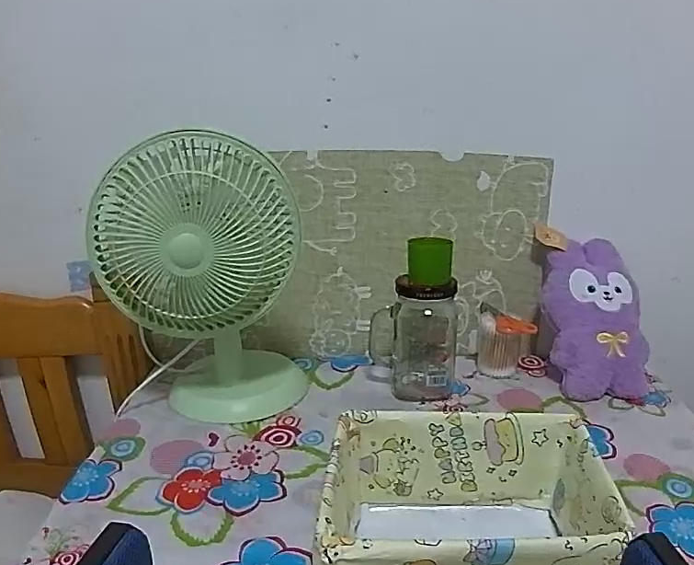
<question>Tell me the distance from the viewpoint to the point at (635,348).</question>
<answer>64.4 cm</answer>
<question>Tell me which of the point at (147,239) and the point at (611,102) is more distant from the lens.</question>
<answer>the point at (611,102)</answer>
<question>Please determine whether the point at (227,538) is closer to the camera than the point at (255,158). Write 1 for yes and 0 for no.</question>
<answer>1</answer>
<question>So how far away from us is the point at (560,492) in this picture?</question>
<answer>41.3 cm</answer>
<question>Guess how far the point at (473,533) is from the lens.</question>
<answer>41.1 cm</answer>
